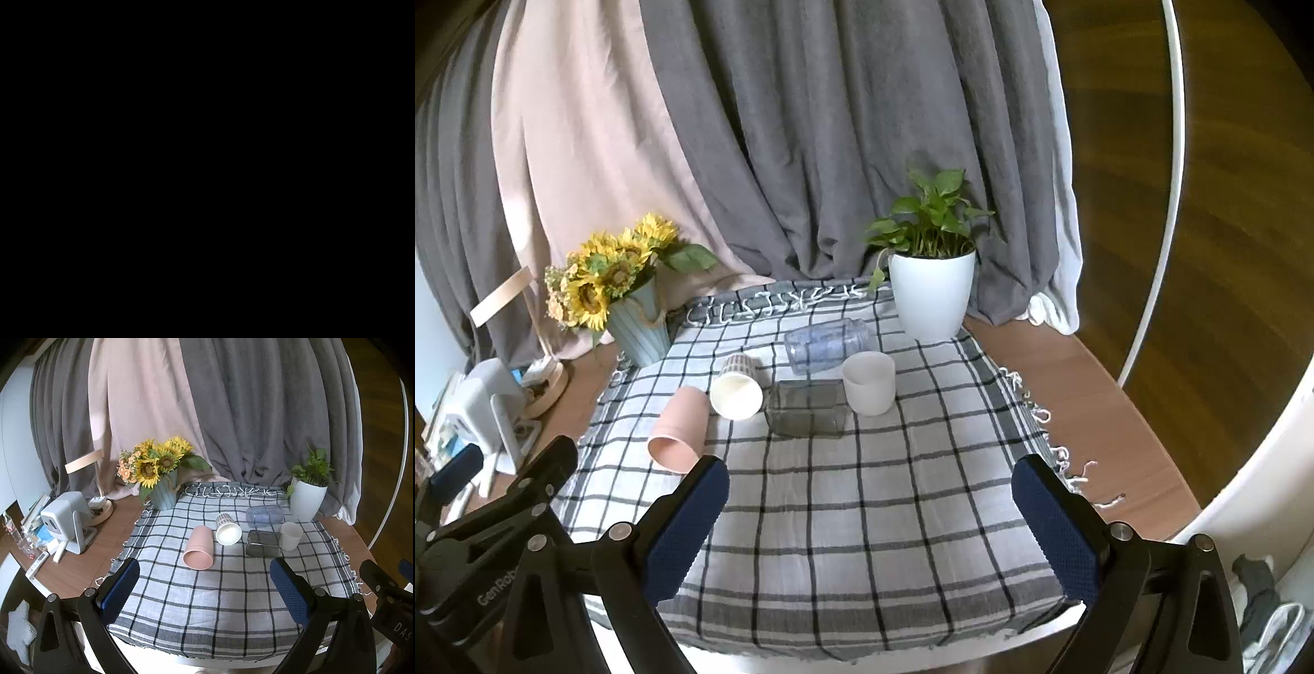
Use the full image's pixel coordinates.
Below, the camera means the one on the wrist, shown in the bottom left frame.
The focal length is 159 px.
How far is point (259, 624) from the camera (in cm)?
25.7
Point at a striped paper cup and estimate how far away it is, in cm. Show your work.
Location: (228, 529)
Edge pixels: (216, 529), (241, 529)
Apparent size = 241 - 216 = 25 px
Real size ≈ 7.2 cm
Distance = focal length · real size / apparent size = 159 · 7.2 / 25 = 45.8 cm
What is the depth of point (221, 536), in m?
0.444
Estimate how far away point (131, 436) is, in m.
0.559
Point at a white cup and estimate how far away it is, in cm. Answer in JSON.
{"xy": [291, 536], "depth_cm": 38.4}
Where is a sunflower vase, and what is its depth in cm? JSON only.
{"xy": [164, 493], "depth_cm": 57.7}
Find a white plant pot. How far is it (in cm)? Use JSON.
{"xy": [306, 501], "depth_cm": 47.8}
